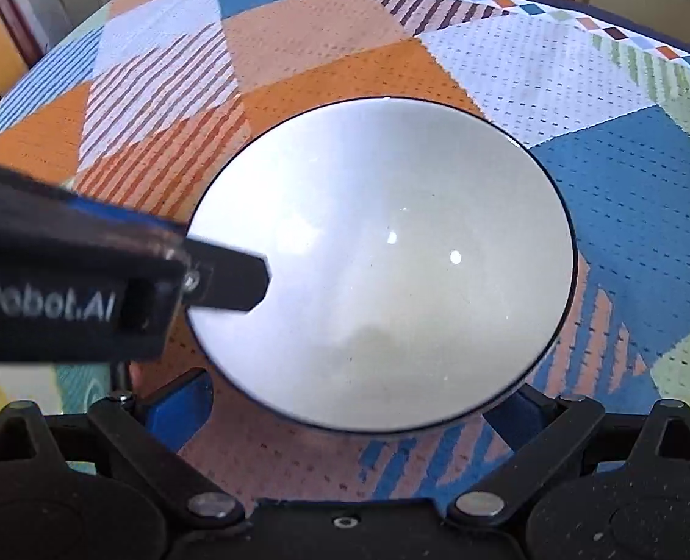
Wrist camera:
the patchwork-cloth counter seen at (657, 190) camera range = 7.6 in
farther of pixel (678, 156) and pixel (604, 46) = pixel (604, 46)
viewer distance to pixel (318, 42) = 11.3 in
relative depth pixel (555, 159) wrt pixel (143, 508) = 6.2 in
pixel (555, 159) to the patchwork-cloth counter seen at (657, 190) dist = 2.4 in
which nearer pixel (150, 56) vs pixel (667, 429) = pixel (667, 429)
